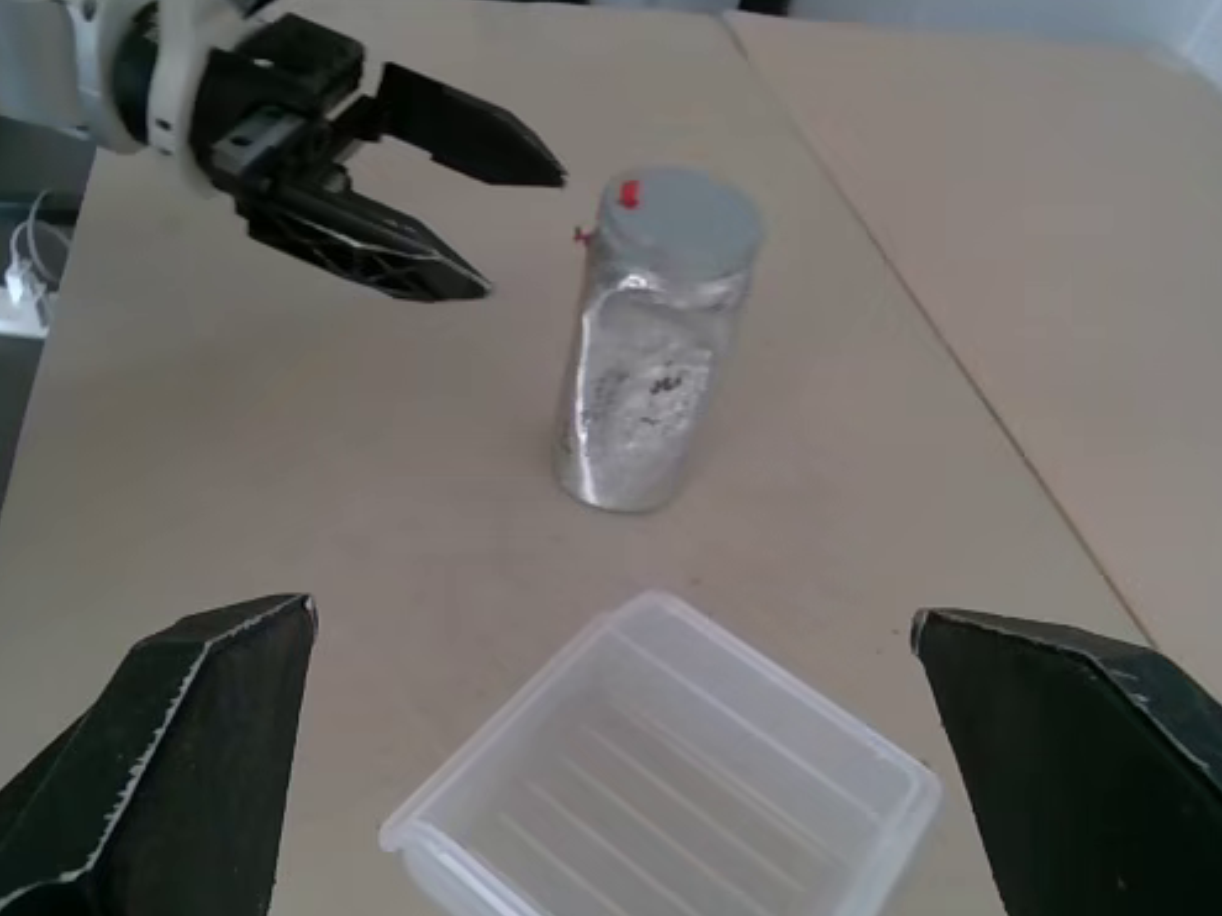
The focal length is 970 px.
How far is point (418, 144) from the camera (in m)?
0.36
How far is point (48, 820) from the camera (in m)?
0.06
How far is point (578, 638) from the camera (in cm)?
30.9
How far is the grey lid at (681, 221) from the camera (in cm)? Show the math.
Real size ≈ 5.0 cm
Endpoints: (598, 212), (760, 230)
Size in pixels = sqrt((760 - 598)^2 + (230 - 212)^2) = 163 px
Distance from the camera = focal length * real size / size in pixels = 970 * 5.0 / 163 = 29.8 cm
